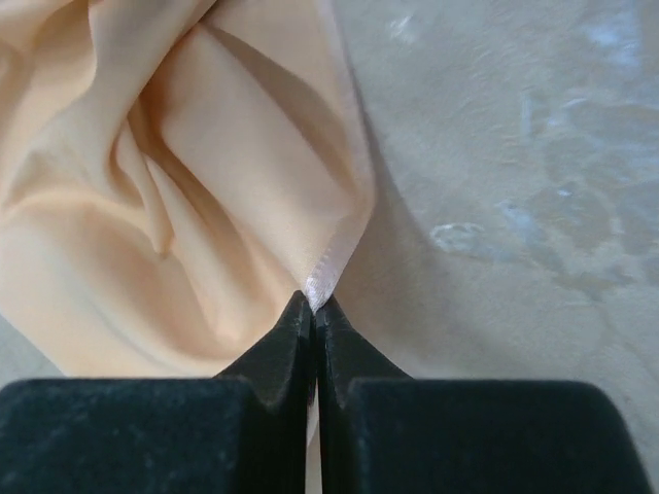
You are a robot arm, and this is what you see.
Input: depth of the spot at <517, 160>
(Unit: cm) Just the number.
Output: 17.1
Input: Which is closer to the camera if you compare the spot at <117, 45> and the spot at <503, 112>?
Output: spot at <503, 112>
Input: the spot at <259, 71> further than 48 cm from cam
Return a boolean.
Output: false
